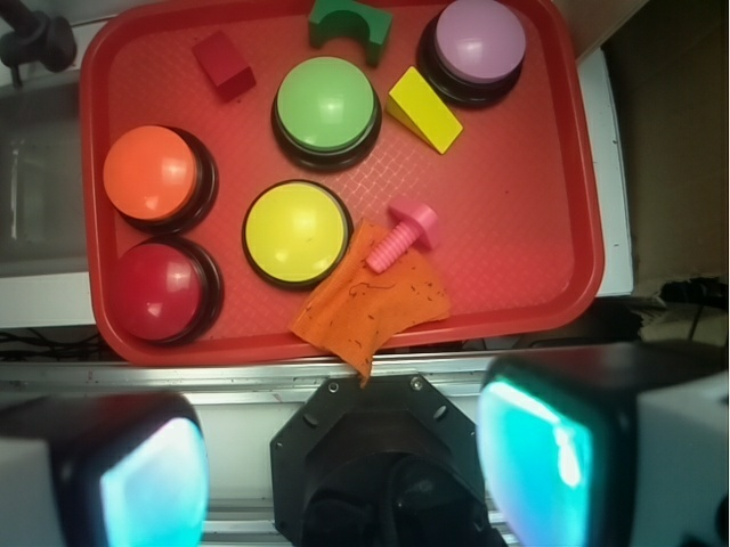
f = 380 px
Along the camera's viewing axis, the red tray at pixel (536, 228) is 315 mm out.
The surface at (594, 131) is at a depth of 327 mm.
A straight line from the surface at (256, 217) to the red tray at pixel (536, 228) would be 231 mm long.
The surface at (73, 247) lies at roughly 314 mm from the camera.
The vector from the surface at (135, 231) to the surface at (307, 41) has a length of 218 mm.
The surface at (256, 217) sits 277 mm from the camera.
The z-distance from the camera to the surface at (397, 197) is 301 mm.
